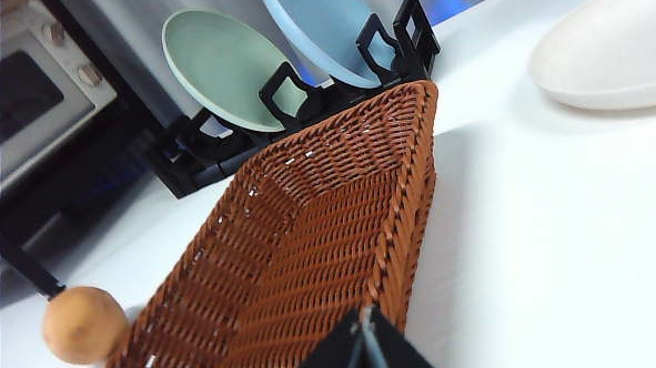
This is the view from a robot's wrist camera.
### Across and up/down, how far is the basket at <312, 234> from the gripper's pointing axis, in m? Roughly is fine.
0.04 left, then 0.08 down

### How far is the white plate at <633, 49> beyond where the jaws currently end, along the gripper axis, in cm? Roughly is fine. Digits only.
29

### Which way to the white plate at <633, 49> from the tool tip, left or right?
right

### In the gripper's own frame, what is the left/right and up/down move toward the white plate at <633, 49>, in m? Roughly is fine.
0.20 right, then 0.06 up

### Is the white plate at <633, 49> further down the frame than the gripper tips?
no

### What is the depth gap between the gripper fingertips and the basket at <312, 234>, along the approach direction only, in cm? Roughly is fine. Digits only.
26

